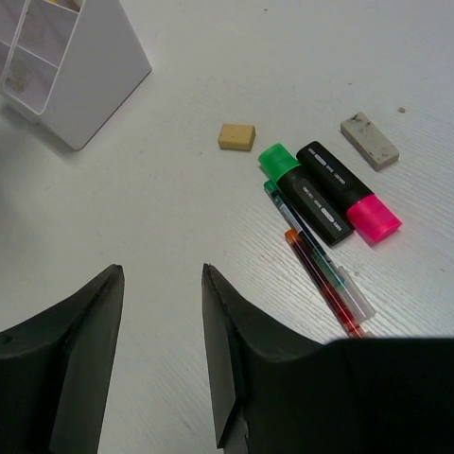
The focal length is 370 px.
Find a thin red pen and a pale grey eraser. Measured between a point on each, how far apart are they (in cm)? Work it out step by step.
Thin red pen: pixel (330, 293), depth ≈ 28.5 cm
Pale grey eraser: pixel (361, 132), depth ≈ 32.1 cm
Offset across the image ≈ 14.1 cm
Depth offset = 32.1 - 28.5 = 3.6 cm
Straight-line distance = √(offset across the image² + depth offset²) = √(14.1² + 3.6²) = 14.6 cm
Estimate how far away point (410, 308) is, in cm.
26.8
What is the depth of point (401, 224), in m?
0.291
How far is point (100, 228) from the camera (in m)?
0.391
